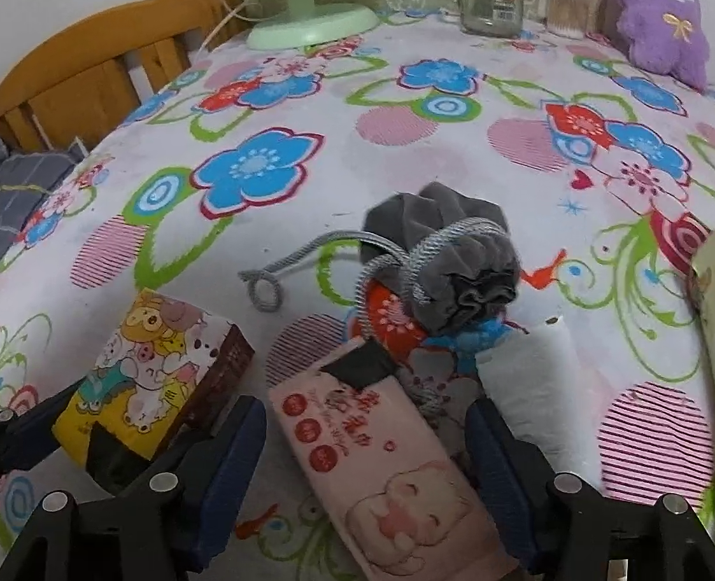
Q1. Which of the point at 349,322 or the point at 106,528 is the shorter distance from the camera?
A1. the point at 106,528

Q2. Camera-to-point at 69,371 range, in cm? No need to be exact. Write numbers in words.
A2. fifteen centimetres

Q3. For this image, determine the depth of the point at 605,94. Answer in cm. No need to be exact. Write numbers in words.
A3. twenty-six centimetres

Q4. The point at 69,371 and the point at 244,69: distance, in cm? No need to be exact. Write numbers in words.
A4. thirty-four centimetres

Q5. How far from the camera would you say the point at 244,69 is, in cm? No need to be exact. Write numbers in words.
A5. thirty-six centimetres

